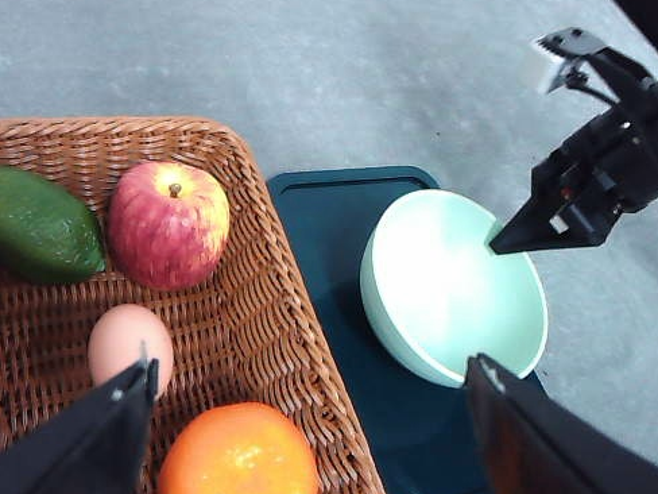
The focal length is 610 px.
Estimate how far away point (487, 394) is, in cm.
11.2
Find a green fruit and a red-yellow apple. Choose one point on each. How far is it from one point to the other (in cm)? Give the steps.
Green fruit: pixel (26, 224), depth ≈ 32.7 cm
Red-yellow apple: pixel (170, 207), depth ≈ 33.9 cm
Difference across the image ≈ 7.4 cm
Depth difference = 33.9 - 32.7 = 1.2 cm
Straight-line distance = sqrt(difference across the image^2 + depth difference^2) = sqrt(7.4^2 + 1.2^2) = 7.5 cm
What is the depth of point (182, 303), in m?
0.389
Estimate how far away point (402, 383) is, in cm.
42.2
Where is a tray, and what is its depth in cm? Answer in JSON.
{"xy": [415, 420], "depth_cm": 41.0}
